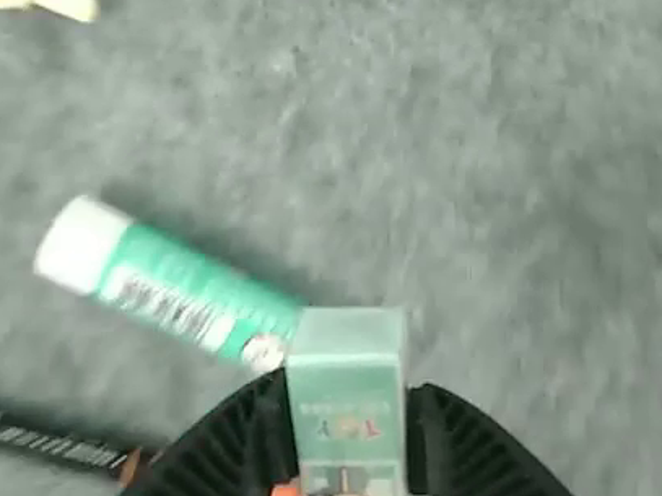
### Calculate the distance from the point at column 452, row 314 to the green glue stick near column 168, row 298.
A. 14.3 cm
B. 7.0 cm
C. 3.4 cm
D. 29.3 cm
B

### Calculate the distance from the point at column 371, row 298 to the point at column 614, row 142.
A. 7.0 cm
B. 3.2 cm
A

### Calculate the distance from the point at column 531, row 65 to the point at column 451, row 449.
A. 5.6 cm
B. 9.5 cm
B

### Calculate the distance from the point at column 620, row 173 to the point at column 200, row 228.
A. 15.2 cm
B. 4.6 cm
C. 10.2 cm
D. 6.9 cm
C

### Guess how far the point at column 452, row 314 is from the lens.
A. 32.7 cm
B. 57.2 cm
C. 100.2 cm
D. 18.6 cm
D

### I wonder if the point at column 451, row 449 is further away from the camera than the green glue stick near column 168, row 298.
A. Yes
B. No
B

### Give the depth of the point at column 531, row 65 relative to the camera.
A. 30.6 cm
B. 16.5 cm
B

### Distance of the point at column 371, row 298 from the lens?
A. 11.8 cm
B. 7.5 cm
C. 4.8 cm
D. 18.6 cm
D

